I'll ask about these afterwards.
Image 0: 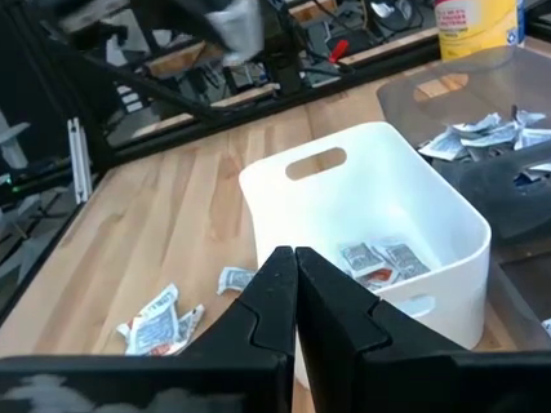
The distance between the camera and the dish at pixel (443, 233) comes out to 295 mm.
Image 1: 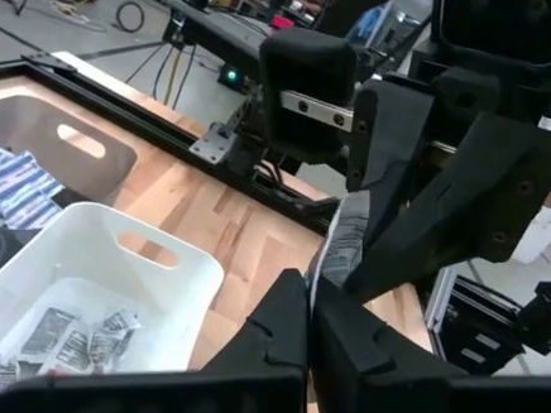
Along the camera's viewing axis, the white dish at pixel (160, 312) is 378 mm out.
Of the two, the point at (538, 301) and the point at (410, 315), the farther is the point at (538, 301).
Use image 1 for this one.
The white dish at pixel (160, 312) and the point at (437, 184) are 310 mm apart.
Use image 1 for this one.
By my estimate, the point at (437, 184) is 135 mm from the camera.
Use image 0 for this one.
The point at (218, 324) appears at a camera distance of 67 mm.
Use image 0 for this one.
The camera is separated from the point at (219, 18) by 278 mm.
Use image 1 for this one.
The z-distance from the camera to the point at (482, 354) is 735 mm.
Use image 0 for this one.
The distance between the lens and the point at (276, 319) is 69 mm.
